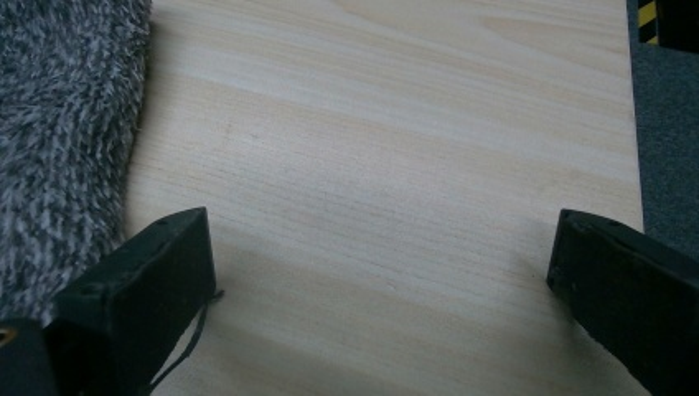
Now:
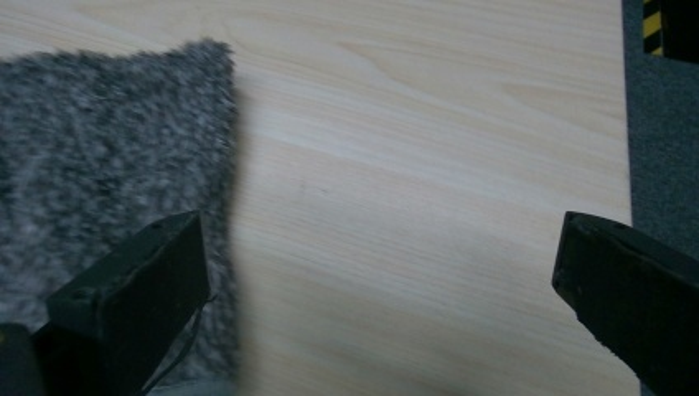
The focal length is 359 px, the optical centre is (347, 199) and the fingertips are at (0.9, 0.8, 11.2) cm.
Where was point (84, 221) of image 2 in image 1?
out of view
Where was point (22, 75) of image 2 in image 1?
out of view
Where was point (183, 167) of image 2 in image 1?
[63, 99]
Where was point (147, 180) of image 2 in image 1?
[14, 116]
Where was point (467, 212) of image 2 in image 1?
[432, 159]
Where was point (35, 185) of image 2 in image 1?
out of view
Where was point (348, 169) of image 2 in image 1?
[286, 111]
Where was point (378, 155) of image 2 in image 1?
[325, 96]
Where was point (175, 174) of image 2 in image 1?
[51, 107]
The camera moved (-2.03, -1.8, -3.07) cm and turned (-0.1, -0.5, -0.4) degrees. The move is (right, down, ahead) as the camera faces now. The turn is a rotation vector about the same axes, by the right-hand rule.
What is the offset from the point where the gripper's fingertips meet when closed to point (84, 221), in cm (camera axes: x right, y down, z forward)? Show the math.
In image 1: out of view, so can't triangulate
Depth ≈ 12.4 cm
Right of the camera = (x − centre x) × depth / focal length = (84 − 347) × 12.4 / 359 = -9.1 cm
Down from the camera = (y − centre y) × depth / focal length = (221 − 199) × 12.4 / 359 = 0.8 cm
From the fingertips = (right, down, depth) − fingertips = (-9.1, 0.8, 12.4) − (0.9, 0.8, 11.2) = (-10.0, 0.0, 1.2) cm
If I closed now, would that point be between the fingertips? no
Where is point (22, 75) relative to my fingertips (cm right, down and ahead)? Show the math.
In image 1: out of view, so can't triangulate
Depth ≈ 15.0 cm
Right of the camera = (x − centre x) × depth / focal length = (22 − 347) × 15.0 / 359 = -13.6 cm
Down from the camera = (y − centre y) × depth / focal length = (75 − 199) × 15.0 / 359 = -5.2 cm
From the fingertips = (right, down, depth) − fingertips = (-13.6, -5.2, 15.0) − (0.9, 0.8, 11.2) = (-14.5, -6.0, 3.8) cm
If I closed now, would that point be between the fingertips? no
